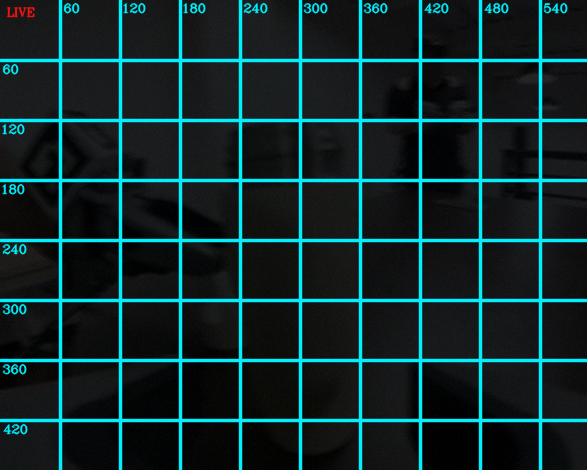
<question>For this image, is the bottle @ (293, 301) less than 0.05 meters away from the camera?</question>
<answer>Nope.</answer>
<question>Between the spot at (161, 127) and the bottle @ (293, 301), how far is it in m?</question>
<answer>1.79 meters.</answer>
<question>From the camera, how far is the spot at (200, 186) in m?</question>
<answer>1.73 meters.</answer>
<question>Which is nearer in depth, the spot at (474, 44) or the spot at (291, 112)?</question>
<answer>The spot at (291, 112).</answer>
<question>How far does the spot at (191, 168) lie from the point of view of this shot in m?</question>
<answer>1.68 meters.</answer>
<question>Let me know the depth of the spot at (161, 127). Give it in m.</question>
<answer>1.51 meters.</answer>
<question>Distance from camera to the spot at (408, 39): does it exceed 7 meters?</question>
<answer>Nope.</answer>
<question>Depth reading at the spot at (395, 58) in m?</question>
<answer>2.65 meters.</answer>
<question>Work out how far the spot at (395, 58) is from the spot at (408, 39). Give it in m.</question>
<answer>0.47 meters.</answer>
